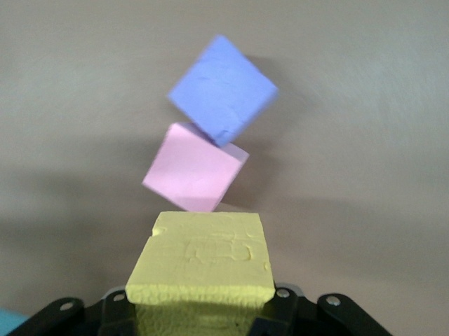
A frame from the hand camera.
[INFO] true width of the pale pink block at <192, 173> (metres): 0.064
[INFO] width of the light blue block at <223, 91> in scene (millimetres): 62
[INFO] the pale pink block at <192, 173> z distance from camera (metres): 0.223
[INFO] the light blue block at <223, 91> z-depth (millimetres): 206
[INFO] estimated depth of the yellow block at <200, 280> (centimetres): 10.7
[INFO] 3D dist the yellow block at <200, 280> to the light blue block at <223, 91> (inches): 5.6
